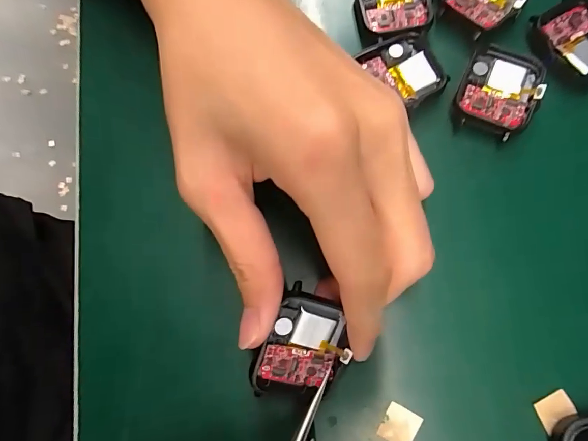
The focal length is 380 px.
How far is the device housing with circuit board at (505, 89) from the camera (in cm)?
18.4
